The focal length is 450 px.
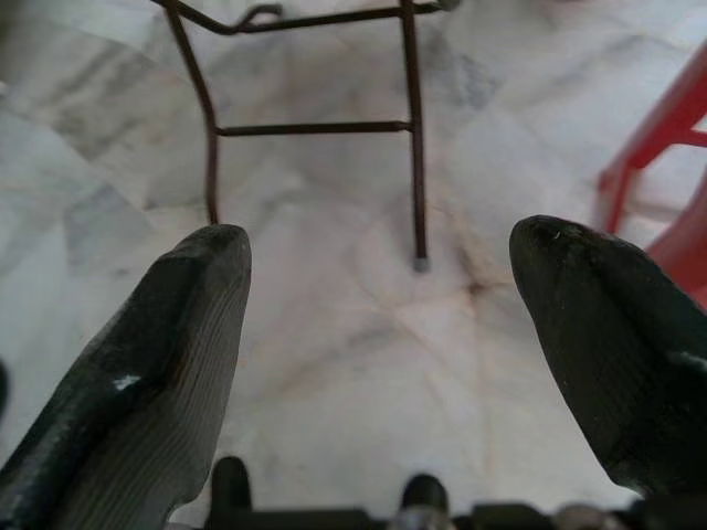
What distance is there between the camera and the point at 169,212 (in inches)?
38.09

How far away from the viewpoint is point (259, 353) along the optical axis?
0.820m

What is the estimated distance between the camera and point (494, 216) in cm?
76.2

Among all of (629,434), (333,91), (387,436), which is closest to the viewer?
(629,434)

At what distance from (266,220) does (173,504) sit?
854 millimetres

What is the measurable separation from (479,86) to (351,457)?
2.330 ft

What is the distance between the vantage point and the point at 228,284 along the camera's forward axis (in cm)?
7.9

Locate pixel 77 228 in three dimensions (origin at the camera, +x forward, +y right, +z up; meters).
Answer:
(1.044, -0.644, 0.086)

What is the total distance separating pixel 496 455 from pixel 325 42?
2.814 feet

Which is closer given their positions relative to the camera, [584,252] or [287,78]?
[584,252]

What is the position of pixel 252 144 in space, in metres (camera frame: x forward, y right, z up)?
(0.955, -0.215, 0.257)

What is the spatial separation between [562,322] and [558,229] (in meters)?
0.018

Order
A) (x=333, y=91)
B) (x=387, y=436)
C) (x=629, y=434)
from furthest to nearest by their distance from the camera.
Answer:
(x=333, y=91) > (x=387, y=436) > (x=629, y=434)

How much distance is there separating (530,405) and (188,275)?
678 millimetres

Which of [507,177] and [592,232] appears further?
[507,177]

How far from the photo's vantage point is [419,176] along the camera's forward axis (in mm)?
710

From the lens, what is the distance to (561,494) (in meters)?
0.603

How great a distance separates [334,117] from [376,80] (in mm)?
113

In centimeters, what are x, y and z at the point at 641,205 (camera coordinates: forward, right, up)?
(70.0, 45.4, 9.3)

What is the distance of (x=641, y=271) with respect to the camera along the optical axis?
0.067 meters

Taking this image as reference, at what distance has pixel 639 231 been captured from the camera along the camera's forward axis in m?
0.683

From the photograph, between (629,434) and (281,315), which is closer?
(629,434)

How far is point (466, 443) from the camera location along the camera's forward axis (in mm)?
661
